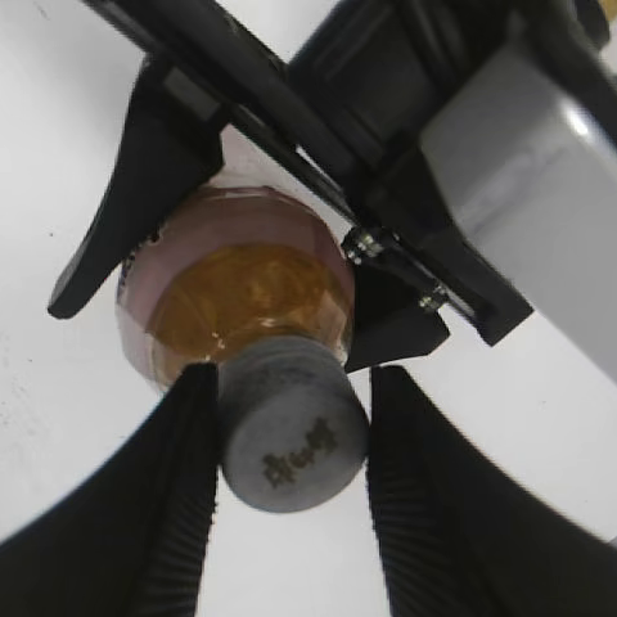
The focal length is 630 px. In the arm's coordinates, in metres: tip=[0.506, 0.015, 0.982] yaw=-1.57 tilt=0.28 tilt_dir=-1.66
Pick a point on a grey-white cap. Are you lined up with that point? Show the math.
Grey-white cap: pixel (291, 444)
Where the gripper would land: (296, 417)
Gap right in the picture ≈ -0.005 m
Gap up in the picture ≈ 0.006 m, after correcting for the viewing angle (in raw pixels, the point is below the landing spot)
Picture right, in the arm's axes = (cos(yaw), sin(yaw)) = (cos(-1.57), sin(-1.57)) = (0.001, -1.000)
Picture up, in the arm's axes = (-sin(yaw), cos(yaw)) = (1.000, 0.001)
Move = gap right * picture right + gap up * picture up = -0.005 * (0.001, -1.000) + 0.006 * (1.000, 0.001) = (0.006, 0.005) m
Target = tip + move = (0.506, 0.015) + (0.006, 0.005) = (0.512, 0.020) m
Length of the move = sqrt(0.006^2 + 0.005^2) = 0.008 m
Lined up (within 0.02 m)? 0.008 < 0.02, so yes
